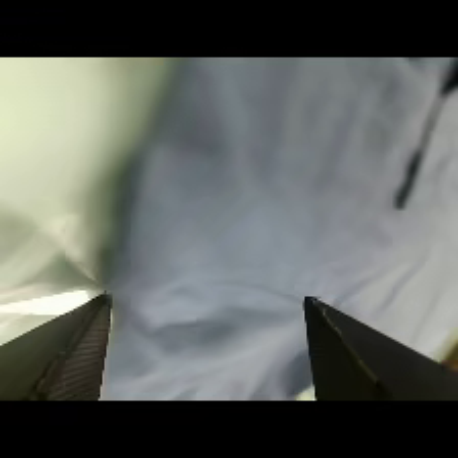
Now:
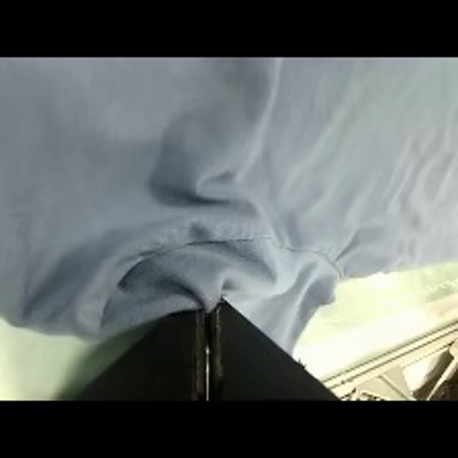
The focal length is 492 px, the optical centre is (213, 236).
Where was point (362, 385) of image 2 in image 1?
out of view
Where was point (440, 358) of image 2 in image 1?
out of view
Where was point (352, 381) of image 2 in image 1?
out of view
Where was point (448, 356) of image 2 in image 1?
out of view
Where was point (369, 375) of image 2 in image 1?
out of view
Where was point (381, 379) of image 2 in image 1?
out of view
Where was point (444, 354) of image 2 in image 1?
out of view
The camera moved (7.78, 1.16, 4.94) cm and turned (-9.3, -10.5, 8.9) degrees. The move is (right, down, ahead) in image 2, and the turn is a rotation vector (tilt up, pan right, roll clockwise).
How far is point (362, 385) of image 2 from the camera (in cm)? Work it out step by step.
Same point in image 1: out of view, so can't triangulate
Depth by eye ≈ 42.7 cm
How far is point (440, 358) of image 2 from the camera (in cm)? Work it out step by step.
Same point in image 1: out of view, so can't triangulate
Depth by eye ≈ 58.3 cm
